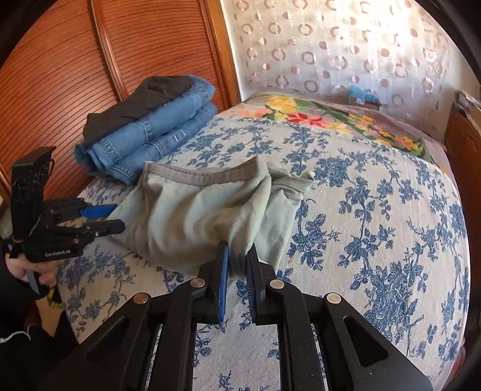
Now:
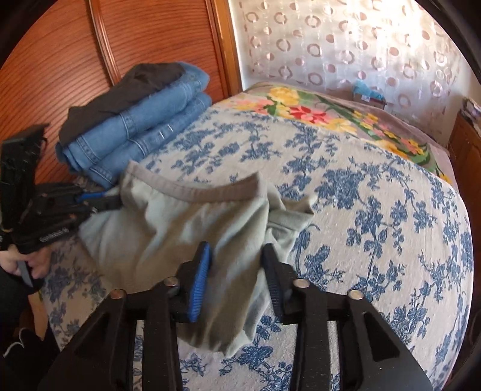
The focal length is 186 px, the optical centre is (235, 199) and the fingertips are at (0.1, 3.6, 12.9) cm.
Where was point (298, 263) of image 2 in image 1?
[300, 227]
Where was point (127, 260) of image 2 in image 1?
[149, 238]
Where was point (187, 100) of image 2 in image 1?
[196, 109]
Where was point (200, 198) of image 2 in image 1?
[210, 182]
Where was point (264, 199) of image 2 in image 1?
[264, 176]
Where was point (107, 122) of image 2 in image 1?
[128, 126]
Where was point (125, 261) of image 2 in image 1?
[147, 240]
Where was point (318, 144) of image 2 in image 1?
[311, 140]
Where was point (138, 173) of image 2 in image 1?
[152, 168]
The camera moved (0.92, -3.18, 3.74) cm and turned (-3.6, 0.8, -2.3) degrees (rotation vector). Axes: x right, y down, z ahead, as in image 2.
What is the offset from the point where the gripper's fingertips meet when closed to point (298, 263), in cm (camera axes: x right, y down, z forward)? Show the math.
Match in image 1: (300, 227)
Lens distortion: too large to triangulate
Depth ≈ 13.5 cm
Right of the camera ≈ 5.0 cm
Down from the camera ≈ 5.1 cm
From the fingertips = (right, down, depth) - fingertips = (5.0, 5.1, 13.5) - (0.1, 3.6, 12.9) = (4.9, 1.5, 0.6) cm
Between the fingers? maybe
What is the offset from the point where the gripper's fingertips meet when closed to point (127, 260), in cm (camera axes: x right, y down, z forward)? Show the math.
Match in image 1: (149, 238)
Lens distortion: too large to triangulate
Depth ≈ 15.0 cm
Right of the camera ≈ -10.4 cm
Down from the camera ≈ 5.9 cm
From the fingertips = (right, down, depth) - fingertips = (-10.4, 5.9, 15.0) - (0.1, 3.6, 12.9) = (-10.5, 2.3, 2.1) cm
Between the fingers? no
